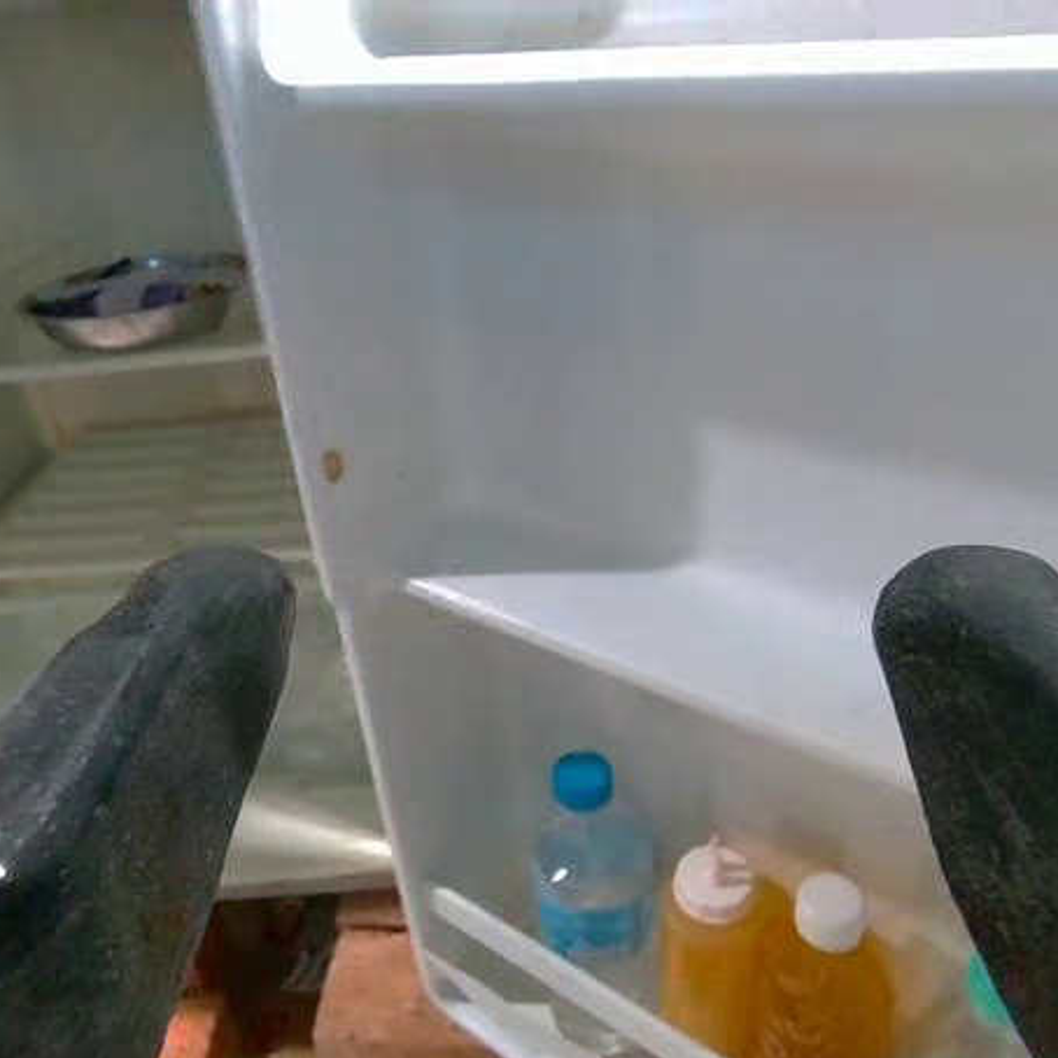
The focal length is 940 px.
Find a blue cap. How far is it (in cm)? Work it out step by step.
Pixel: (583, 774)
Edges: (582, 751), (582, 812)
Apparent size = 812 - 751 = 61 px
Physical size ≈ 3.0 cm
Distance = focal length * physical size / apparent size = 940 * 3.0 / 61 = 46.2 cm
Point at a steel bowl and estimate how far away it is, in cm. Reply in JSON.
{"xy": [194, 280], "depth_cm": 62.7}
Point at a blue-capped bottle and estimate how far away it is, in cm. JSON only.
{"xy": [593, 851], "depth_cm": 47.7}
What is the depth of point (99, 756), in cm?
6.4
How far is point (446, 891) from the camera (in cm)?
54.0
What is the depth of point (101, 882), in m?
0.063
